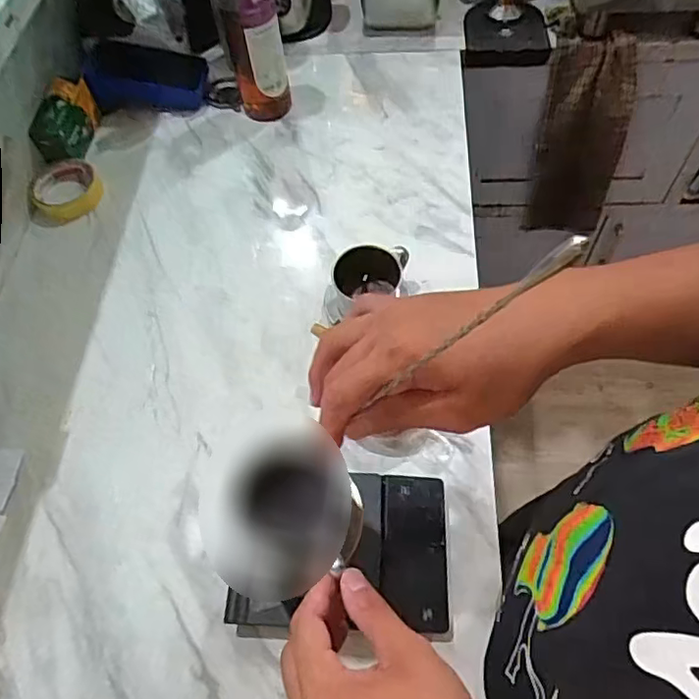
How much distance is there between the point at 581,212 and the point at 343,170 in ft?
1.927

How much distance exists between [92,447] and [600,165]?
94.2 cm

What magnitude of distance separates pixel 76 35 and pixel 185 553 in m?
0.748

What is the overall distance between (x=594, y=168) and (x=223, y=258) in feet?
2.358

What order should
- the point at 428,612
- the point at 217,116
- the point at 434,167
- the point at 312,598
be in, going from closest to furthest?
the point at 312,598 < the point at 428,612 < the point at 434,167 < the point at 217,116

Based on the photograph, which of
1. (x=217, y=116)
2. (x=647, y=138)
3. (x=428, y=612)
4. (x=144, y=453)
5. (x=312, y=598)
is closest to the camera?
(x=312, y=598)

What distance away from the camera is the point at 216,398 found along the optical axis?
1.984 feet

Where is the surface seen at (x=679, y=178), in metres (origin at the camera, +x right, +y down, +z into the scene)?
(0.607, -0.315, 1.070)

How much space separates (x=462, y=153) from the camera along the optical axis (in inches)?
30.51

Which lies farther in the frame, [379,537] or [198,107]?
[198,107]

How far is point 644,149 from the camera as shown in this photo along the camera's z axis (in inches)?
40.06

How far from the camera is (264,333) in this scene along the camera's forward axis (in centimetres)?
64.4

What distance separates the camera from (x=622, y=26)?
854 millimetres

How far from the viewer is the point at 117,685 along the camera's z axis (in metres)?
0.474

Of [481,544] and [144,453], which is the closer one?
[481,544]

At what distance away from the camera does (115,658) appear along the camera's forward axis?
48.4 centimetres

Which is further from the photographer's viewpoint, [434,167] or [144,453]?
[434,167]

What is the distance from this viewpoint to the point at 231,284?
26.87 inches

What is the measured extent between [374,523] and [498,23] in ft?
2.600

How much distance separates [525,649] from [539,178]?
3.047 feet

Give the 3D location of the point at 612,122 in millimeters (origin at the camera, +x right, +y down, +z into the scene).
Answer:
(430, -372, 954)

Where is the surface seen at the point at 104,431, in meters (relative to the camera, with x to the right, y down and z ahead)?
(-0.252, 0.084, 0.599)

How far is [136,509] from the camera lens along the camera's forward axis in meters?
0.556
